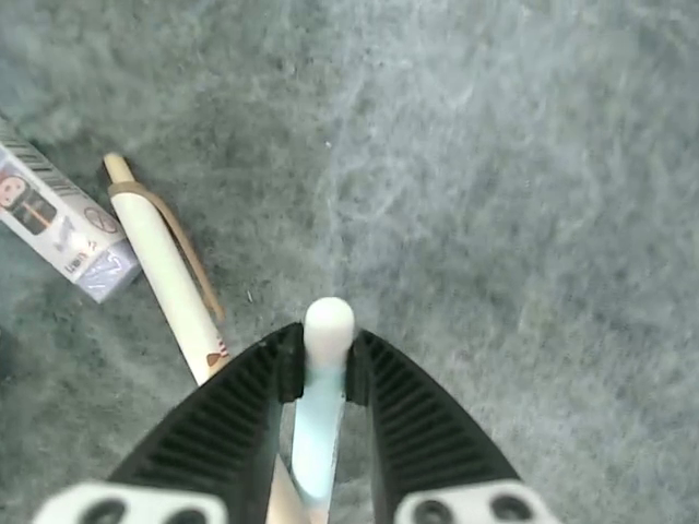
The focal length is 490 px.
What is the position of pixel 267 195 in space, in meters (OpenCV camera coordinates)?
(-0.028, -0.020, 0.147)

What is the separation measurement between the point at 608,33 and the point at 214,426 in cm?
14.4

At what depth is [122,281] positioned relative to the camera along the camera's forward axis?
0.141m

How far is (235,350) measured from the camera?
0.156 m

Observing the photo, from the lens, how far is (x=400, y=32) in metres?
0.138

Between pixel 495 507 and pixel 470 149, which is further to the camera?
pixel 470 149

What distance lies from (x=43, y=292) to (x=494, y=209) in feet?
0.459

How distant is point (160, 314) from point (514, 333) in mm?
112

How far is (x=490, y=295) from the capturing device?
15.4 cm

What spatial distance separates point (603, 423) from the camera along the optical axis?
0.164 metres

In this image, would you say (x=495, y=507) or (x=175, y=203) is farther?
(x=175, y=203)

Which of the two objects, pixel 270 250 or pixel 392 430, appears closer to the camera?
pixel 392 430

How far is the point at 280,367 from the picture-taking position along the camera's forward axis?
0.378 ft

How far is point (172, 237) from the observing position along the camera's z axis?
0.147 m

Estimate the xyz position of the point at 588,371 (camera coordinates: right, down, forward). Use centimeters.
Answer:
(7.4, 3.5, 16.0)

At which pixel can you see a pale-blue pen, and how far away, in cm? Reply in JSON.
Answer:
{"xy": [327, 324], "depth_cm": 12.5}

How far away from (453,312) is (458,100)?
0.064 m

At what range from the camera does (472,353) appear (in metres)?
0.158
